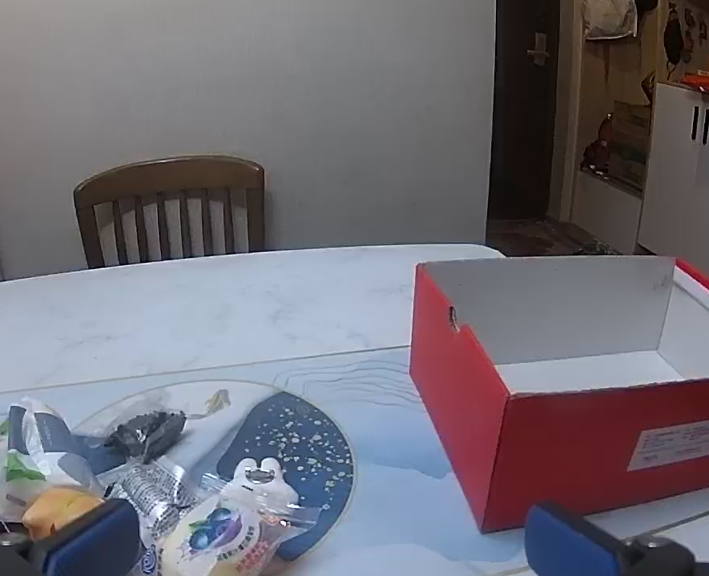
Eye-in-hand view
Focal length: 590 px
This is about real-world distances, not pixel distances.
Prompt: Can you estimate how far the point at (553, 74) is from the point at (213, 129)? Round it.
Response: About 242 cm, straight-line.

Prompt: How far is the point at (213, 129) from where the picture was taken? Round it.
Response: Depth: 135 cm.

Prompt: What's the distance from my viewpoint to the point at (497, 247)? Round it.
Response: Around 306 cm.

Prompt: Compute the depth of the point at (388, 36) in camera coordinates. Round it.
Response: 135 cm or so.

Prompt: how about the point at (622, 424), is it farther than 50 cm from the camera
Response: no

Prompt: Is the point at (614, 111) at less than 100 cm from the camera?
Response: no

